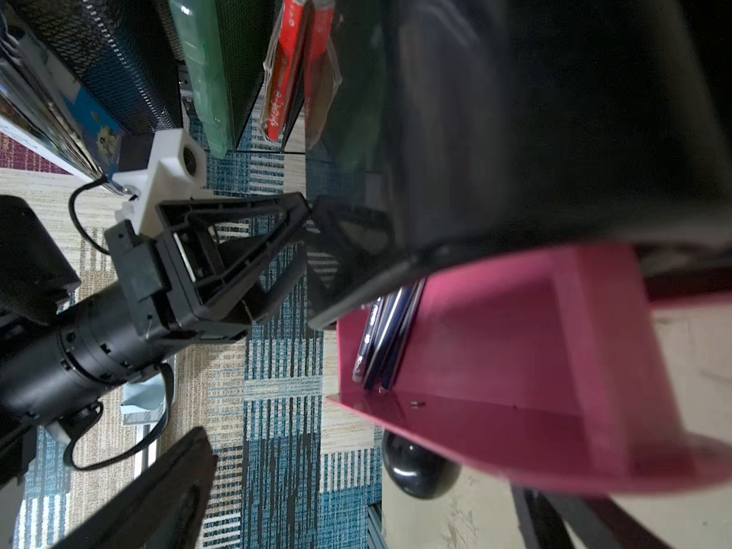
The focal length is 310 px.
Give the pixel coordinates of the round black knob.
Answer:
(418, 471)

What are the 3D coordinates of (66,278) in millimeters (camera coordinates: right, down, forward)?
(-185, 2, 185)

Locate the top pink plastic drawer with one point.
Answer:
[519,341]

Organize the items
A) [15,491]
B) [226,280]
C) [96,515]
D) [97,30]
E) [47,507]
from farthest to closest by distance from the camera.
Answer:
1. [47,507]
2. [97,30]
3. [15,491]
4. [226,280]
5. [96,515]

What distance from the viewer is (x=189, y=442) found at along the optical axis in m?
0.085

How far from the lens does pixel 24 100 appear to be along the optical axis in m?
0.204

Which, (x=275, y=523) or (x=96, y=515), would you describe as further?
(x=275, y=523)

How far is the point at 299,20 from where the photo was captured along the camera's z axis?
207mm

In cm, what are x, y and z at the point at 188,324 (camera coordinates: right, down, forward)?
(-9.2, 2.4, 15.8)

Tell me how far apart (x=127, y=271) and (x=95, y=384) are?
0.078 metres

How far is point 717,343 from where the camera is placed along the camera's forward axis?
0.157 m

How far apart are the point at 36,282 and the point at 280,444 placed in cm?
51.3

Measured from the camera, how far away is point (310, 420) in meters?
0.605

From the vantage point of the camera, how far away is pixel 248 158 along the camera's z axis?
0.567 metres

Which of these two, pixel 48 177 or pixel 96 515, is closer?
pixel 96 515

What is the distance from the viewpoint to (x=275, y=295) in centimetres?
22.8

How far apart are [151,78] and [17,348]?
26.5cm

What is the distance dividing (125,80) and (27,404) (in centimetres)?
26.6

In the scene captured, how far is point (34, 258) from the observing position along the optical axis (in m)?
0.174
